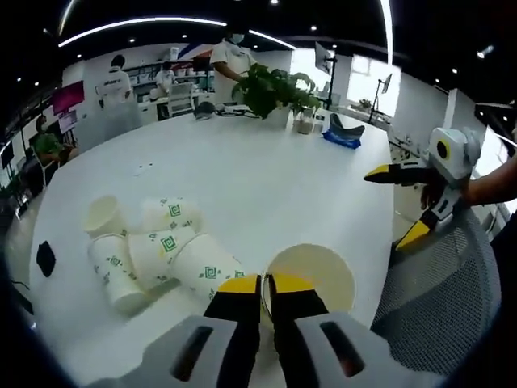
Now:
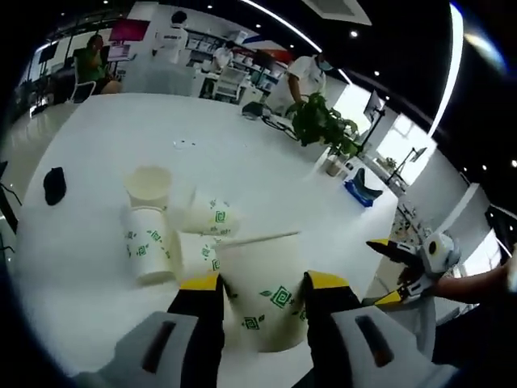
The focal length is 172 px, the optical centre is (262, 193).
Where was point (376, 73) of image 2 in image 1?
[313, 28]
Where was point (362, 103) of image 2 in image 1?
[313, 61]
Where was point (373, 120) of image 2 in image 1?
[329, 70]
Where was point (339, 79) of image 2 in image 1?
[283, 50]
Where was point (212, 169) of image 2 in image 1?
[173, 178]
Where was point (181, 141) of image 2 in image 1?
[139, 167]
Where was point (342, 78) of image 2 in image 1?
[285, 46]
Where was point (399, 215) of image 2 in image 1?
[395, 149]
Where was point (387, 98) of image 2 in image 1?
[334, 46]
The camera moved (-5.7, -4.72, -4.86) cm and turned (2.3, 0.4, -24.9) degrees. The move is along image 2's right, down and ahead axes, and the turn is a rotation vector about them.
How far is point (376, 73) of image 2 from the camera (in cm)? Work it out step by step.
In image 1: (313, 28)
Lens distortion: too large to triangulate
Depth by eye ≈ 265.8 cm
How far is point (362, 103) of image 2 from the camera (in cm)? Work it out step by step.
In image 1: (313, 61)
Lens distortion: too large to triangulate
Depth by eye ≈ 438.3 cm
